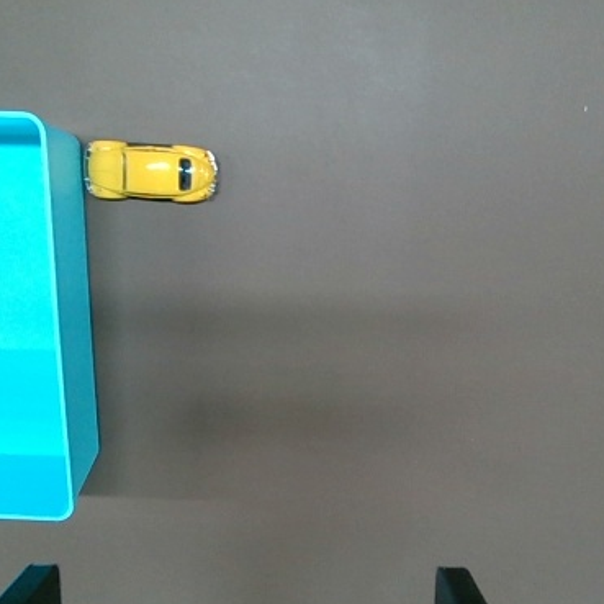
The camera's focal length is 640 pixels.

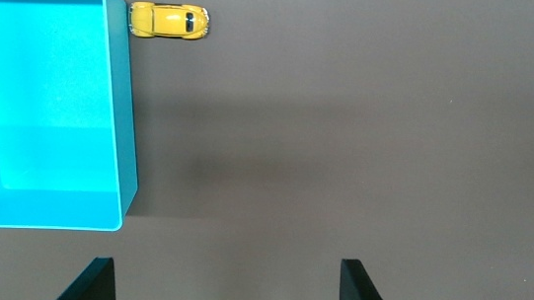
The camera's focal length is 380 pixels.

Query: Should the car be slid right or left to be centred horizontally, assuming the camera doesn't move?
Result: Right.
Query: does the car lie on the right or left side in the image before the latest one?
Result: Left.
